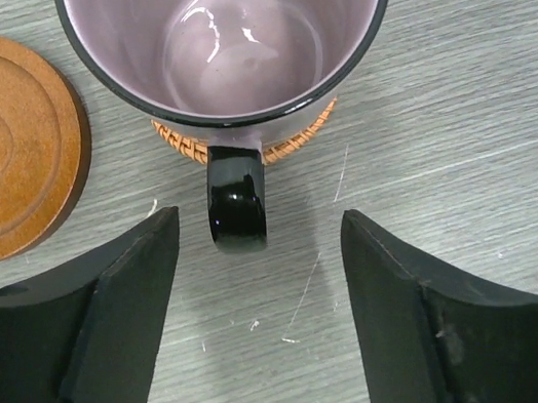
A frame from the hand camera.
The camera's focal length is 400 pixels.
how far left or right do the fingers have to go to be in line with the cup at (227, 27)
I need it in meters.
0.015 meters to the left
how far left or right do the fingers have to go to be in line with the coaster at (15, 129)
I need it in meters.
0.115 meters to the left
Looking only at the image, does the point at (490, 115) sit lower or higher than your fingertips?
Higher
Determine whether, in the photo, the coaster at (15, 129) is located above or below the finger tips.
Above
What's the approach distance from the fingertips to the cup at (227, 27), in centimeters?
Approx. 9.0 centimeters
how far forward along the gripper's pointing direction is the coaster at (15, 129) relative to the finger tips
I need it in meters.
Approx. 0.053 meters
